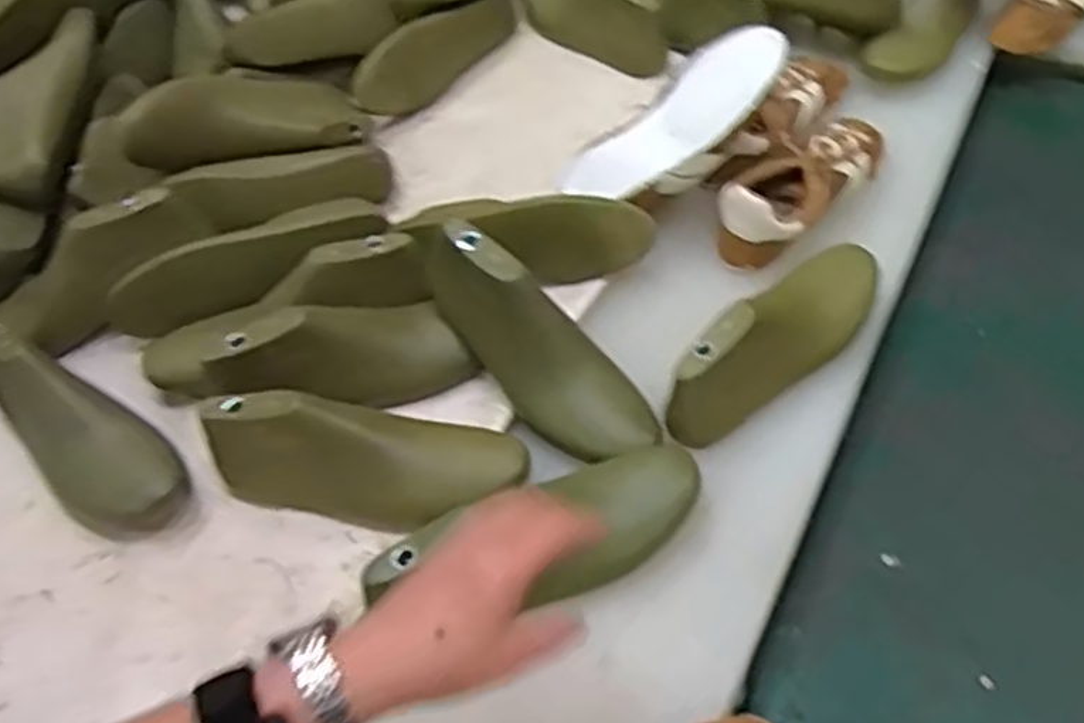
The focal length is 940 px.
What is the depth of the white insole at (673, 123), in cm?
83.2
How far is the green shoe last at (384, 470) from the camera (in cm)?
66.6
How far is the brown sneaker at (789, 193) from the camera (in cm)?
86.0
